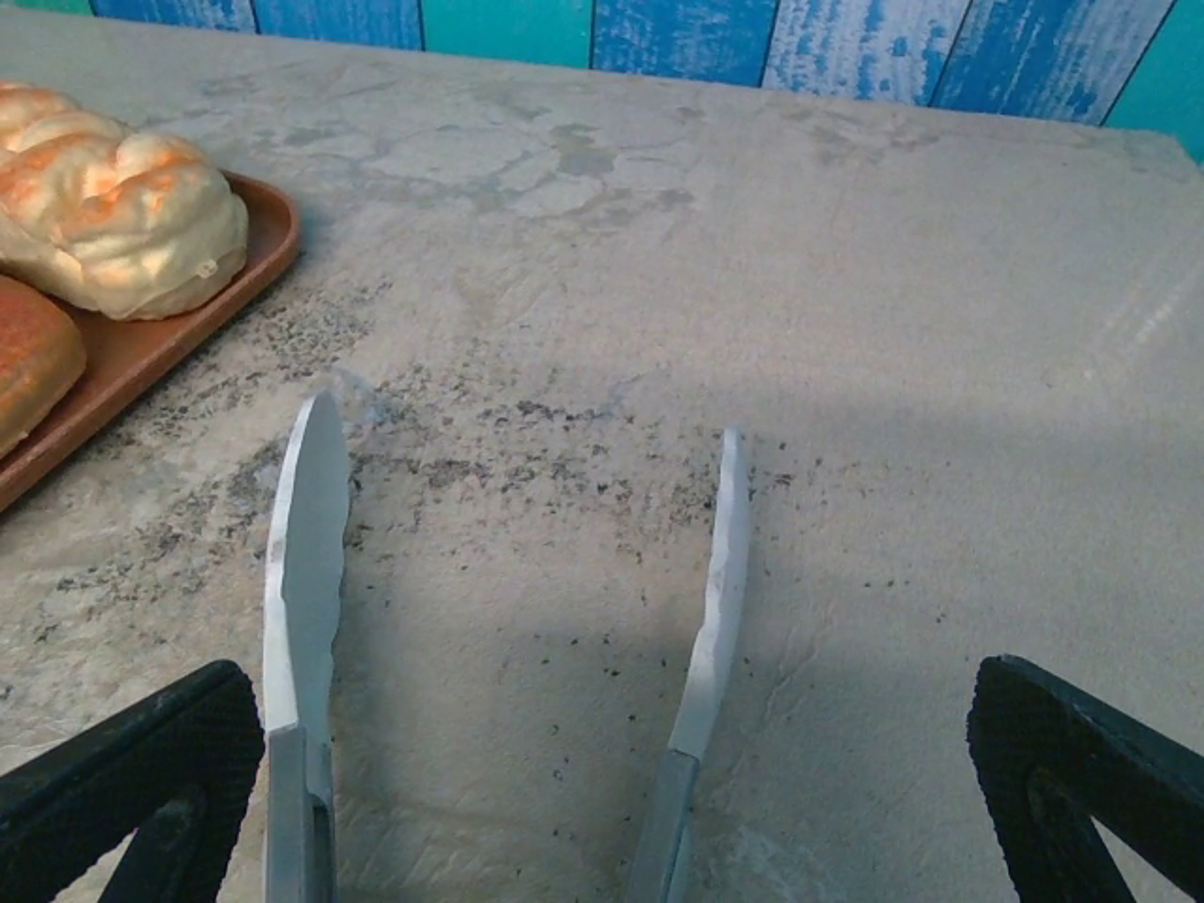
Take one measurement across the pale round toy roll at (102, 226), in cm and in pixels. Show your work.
True span ≈ 5.8 cm
Edge pixels: (74, 303), (138, 132)
Span in pixels = √((138 − 74)² + (303 − 132)²) = 183 px
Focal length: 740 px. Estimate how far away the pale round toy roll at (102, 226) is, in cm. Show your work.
Depth = focal length × true span / span in pixels = 740 × 5.8 / 183 = 23.5 cm
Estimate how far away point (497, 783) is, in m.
0.162
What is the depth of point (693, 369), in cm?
25.0
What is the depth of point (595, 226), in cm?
30.1
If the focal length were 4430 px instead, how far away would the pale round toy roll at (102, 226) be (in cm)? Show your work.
Depth = focal length × true span / span in pixels = 4430 × 5.8 / 183 = 140.4 cm
